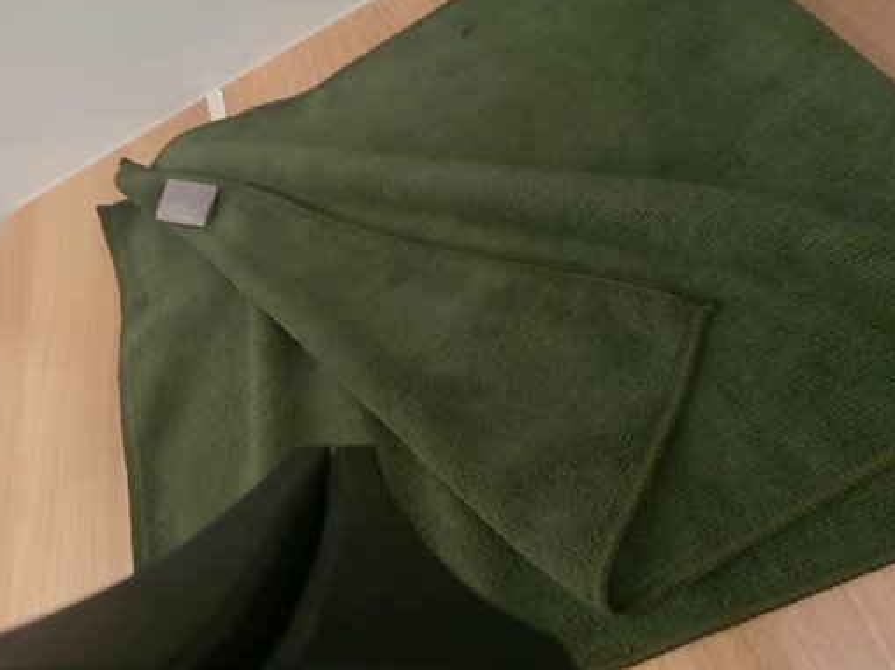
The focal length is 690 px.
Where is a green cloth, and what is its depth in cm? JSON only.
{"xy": [598, 252], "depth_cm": 29.4}
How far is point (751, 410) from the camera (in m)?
0.244
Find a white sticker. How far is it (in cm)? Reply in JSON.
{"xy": [185, 201], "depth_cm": 39.2}
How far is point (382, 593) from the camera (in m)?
0.068
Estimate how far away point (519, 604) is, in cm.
24.8
